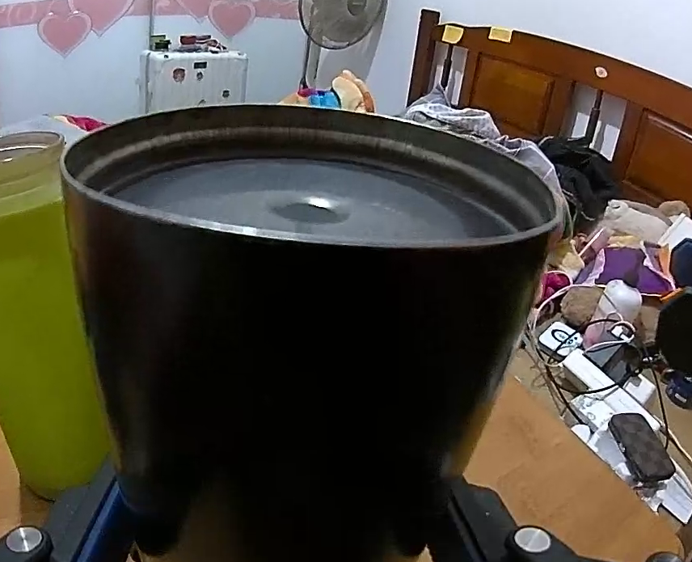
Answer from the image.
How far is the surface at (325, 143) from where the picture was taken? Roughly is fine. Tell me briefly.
Estimated at 9 cm.
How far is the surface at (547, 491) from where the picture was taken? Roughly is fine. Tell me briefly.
Estimated at 28 cm.
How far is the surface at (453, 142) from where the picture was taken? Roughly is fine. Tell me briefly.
Estimated at 8 cm.
